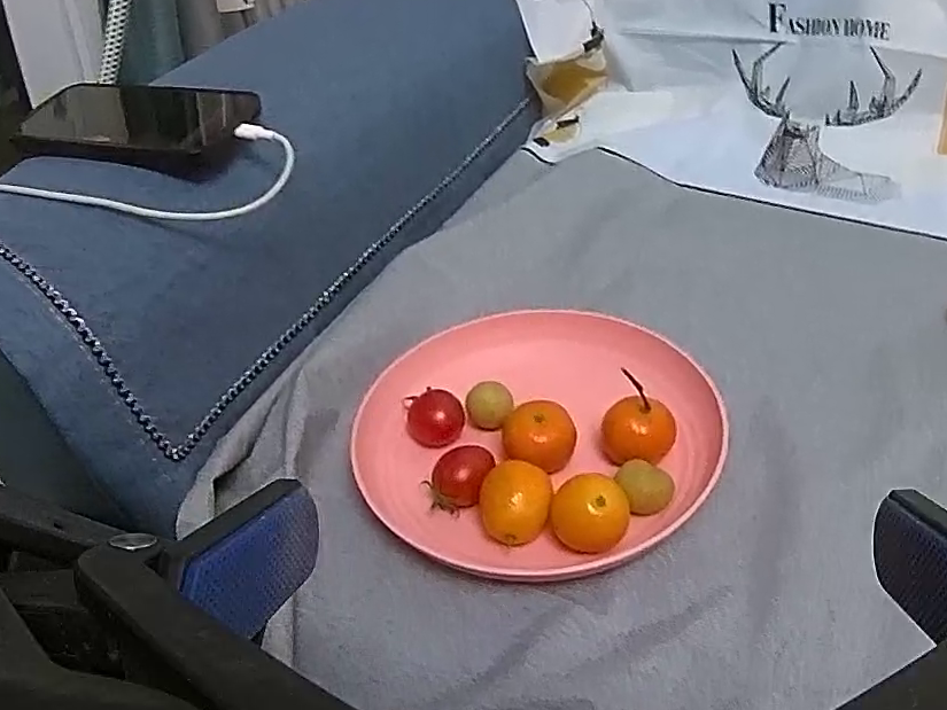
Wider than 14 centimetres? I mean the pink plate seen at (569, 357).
yes
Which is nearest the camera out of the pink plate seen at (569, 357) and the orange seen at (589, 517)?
the orange
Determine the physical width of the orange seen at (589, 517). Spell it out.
four centimetres
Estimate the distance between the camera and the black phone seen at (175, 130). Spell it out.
forty-four centimetres
